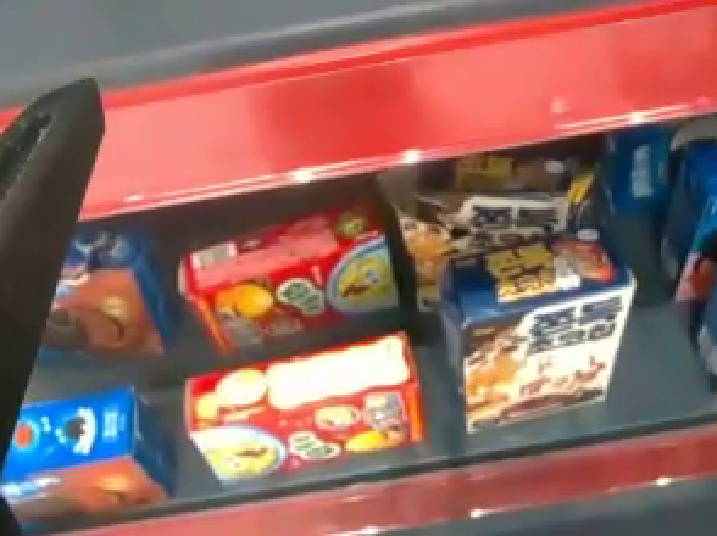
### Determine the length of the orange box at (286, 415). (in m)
0.144

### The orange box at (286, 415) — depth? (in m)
0.500

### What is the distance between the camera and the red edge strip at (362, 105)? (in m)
0.256

